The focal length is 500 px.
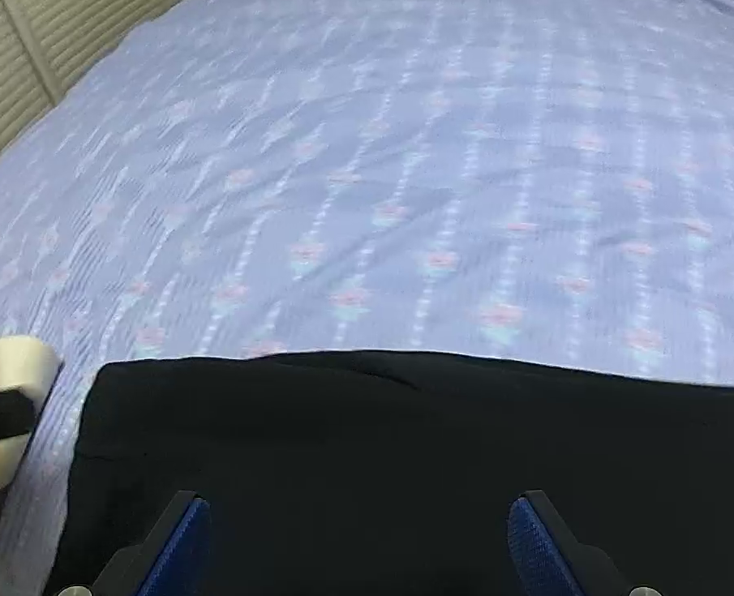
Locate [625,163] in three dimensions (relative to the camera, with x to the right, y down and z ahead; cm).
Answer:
(23.2, -12.8, 39.8)

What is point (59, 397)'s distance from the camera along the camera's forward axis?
33.5cm

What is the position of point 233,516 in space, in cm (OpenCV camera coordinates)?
(-7.2, 11.7, 24.3)

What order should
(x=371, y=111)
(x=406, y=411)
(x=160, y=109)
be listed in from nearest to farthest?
(x=406, y=411)
(x=371, y=111)
(x=160, y=109)

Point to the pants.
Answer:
(514, 490)

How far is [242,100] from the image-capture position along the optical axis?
1.797 ft

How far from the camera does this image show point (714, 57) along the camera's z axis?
1.896 ft

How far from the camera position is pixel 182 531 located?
90 millimetres

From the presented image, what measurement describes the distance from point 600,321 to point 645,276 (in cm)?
6.1

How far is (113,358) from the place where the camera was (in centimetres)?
34.8

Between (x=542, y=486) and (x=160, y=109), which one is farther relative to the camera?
(x=160, y=109)

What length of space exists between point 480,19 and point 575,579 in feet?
2.397

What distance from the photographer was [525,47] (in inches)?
21.71

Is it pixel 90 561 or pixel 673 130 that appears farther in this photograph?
pixel 673 130

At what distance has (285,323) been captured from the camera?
33.8 centimetres

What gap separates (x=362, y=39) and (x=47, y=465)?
24.22 inches

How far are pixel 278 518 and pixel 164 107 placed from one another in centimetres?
54.7

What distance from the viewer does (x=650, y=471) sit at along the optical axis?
230 millimetres
